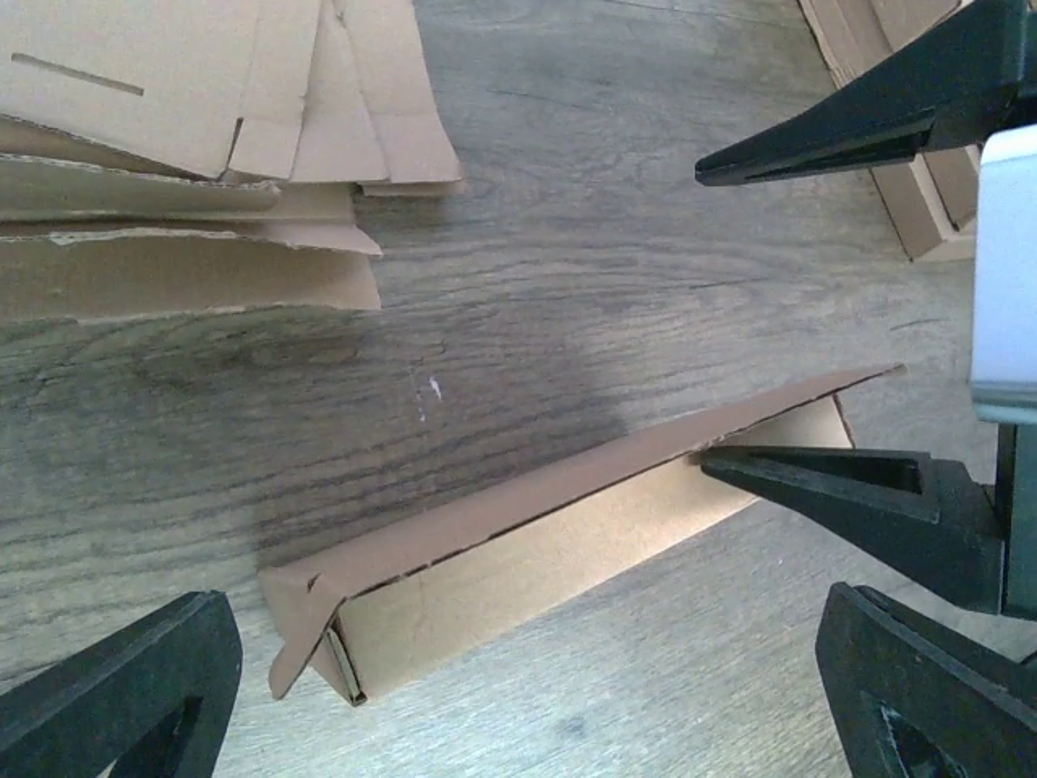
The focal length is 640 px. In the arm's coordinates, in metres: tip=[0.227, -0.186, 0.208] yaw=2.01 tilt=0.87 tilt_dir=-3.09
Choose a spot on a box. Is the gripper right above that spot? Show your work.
Box: at (379, 608)
Going straight down, the gripper lands at: (410, 627)
Gap right in the picture ≈ -0.008 m
Gap up in the picture ≈ 0.004 m
Picture right, in the arm's axes = (cos(yaw), sin(yaw)) = (cos(2.01), sin(2.01)) = (-0.425, 0.905)
Picture up, in the arm's axes = (-sin(yaw), cos(yaw)) = (-0.905, -0.425)
Move = gap right × picture right + gap up × picture up = -0.008 × (-0.425, 0.905) + 0.004 × (-0.905, -0.425) = (0.000, -0.009) m
Target = tip + move = (0.227, -0.186) + (0.000, -0.009) = (0.227, -0.195) m
Distance to move = √(0.000² + (-0.009)²) = 0.009 m
Lined up (within 0.02 m)? 0.009 < 0.02, so yes
